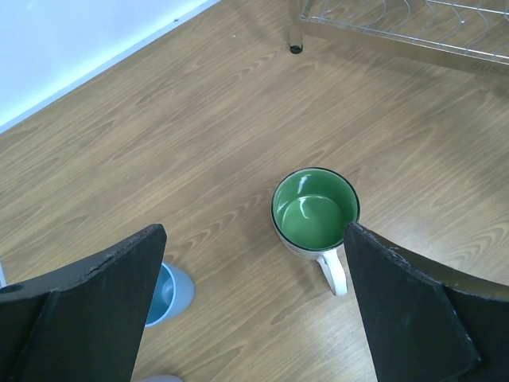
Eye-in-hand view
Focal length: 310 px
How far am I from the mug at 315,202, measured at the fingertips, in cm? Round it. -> 32
